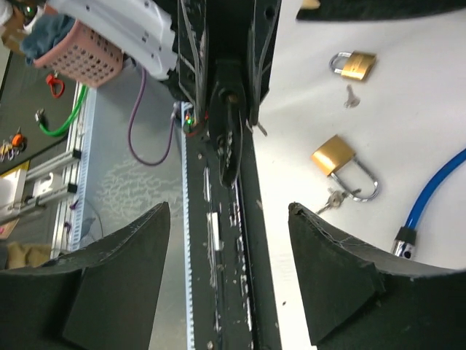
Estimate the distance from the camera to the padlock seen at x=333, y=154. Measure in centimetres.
45.0 centimeters.

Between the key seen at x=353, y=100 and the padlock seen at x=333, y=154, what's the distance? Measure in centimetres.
10.7 centimeters.

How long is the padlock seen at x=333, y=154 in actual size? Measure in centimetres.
11.2 centimeters.

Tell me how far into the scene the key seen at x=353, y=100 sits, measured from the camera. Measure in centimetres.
47.6 centimeters.

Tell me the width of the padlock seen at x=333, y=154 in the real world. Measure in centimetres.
4.8 centimeters.

